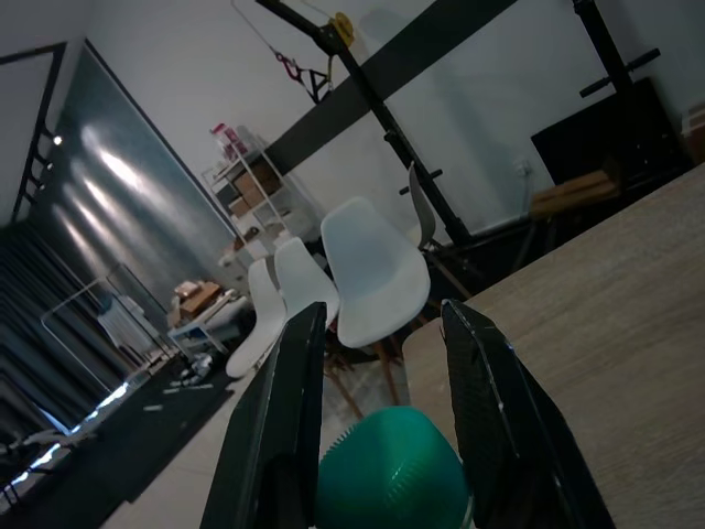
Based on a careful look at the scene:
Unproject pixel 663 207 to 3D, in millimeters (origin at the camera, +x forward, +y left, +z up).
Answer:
(530, -377, 72)

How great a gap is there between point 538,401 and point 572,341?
0.40 metres

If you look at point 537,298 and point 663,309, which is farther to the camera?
point 537,298

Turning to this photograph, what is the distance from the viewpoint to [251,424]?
7.4 centimetres

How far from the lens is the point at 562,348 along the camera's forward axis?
43.2 centimetres

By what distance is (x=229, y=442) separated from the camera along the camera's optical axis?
0.07m

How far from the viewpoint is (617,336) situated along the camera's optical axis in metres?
0.40

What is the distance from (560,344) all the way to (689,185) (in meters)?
0.29

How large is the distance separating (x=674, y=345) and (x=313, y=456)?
1.281 ft

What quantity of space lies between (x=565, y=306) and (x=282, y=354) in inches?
18.47

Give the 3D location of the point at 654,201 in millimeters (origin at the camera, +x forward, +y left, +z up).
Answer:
(556, -385, 84)

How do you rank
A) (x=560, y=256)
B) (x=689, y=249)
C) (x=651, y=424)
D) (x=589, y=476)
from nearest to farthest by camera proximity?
(x=589, y=476) → (x=651, y=424) → (x=689, y=249) → (x=560, y=256)

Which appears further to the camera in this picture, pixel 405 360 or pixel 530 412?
pixel 405 360

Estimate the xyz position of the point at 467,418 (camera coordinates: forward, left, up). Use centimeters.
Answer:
(8.8, -2.3, -3.0)

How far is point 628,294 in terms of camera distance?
44.1cm

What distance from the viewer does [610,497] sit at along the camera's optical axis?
11.37 inches

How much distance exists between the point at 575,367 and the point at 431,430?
37.3 centimetres

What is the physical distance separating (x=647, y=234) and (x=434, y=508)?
54.4cm

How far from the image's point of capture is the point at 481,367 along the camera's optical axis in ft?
0.28

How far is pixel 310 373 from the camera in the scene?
8.5 centimetres

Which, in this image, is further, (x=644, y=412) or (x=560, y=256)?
(x=560, y=256)

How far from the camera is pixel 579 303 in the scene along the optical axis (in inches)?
18.67

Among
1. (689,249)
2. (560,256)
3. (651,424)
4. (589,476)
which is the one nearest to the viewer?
(589,476)
